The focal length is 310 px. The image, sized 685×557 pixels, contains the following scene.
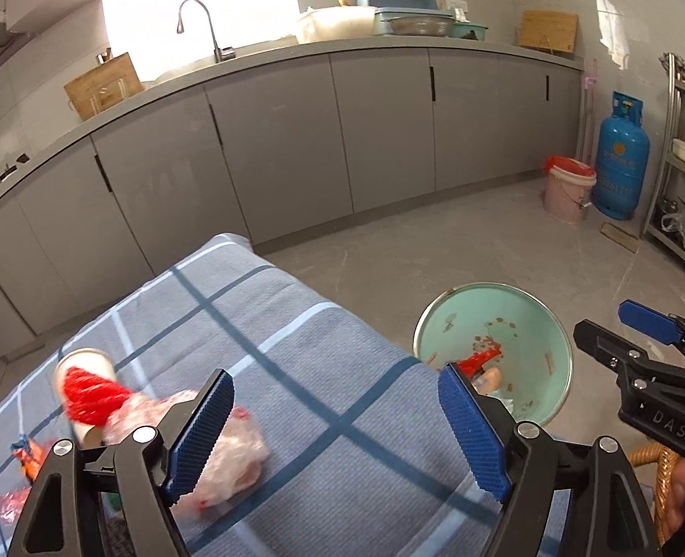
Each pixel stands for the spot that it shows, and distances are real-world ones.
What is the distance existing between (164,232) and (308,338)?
1.006 m

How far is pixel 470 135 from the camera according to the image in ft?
4.074

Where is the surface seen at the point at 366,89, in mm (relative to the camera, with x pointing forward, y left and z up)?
(984, -92, 683)

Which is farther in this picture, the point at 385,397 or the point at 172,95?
the point at 172,95

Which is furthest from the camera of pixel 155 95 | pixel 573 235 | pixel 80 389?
pixel 573 235

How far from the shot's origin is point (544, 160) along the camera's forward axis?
148.4 cm

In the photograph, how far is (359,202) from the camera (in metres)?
1.265

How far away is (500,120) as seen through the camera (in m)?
1.234

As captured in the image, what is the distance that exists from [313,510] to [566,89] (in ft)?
6.965

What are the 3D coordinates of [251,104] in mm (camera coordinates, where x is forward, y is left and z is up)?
(889, 294, 575)

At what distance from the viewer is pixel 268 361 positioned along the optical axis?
0.261m

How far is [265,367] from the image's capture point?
25.7 cm

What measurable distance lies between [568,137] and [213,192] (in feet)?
6.581

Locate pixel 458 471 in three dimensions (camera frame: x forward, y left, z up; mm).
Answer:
(165, -77, -124)

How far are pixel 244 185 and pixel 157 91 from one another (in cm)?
47.3

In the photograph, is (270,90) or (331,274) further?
(331,274)

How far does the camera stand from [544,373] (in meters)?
0.373

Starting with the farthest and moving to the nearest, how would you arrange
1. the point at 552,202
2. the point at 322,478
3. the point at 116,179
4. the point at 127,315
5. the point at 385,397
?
the point at 552,202, the point at 116,179, the point at 127,315, the point at 385,397, the point at 322,478

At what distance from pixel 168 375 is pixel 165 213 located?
0.932 meters

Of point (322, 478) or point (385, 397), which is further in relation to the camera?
point (385, 397)

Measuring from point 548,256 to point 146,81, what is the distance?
6.343 ft

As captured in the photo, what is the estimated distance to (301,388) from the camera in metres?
0.237

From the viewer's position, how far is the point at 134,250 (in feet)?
3.319
